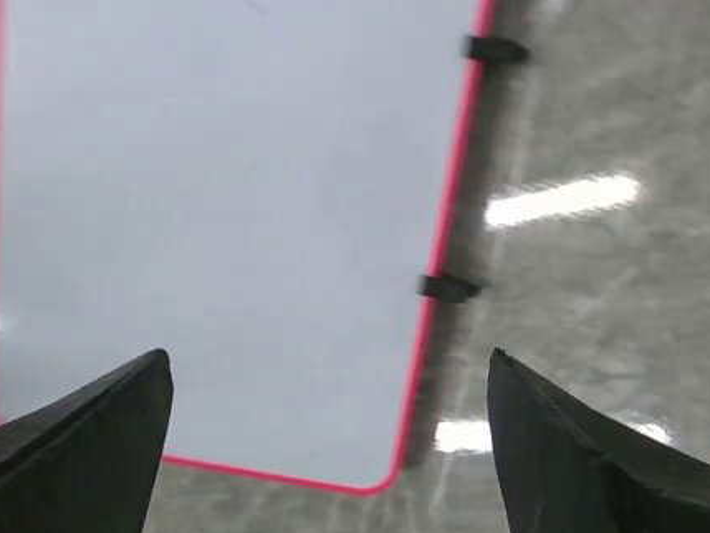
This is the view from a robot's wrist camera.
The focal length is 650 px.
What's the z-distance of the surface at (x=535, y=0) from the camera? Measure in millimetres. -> Roughly 400 millimetres
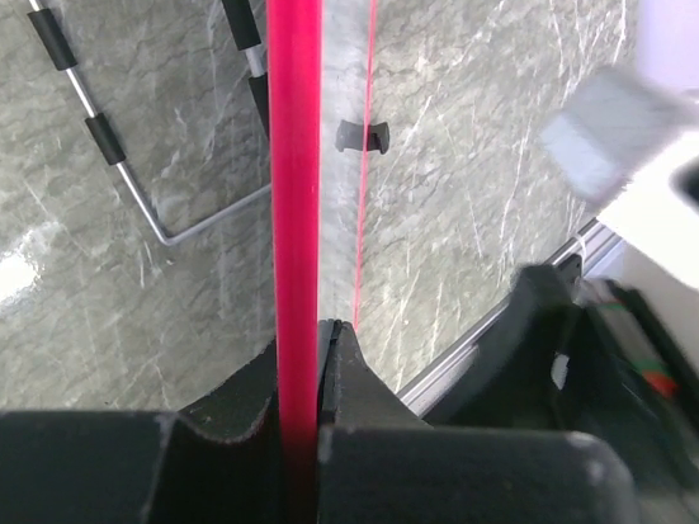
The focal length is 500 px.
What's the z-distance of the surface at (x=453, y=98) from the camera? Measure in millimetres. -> Roughly 429 millimetres
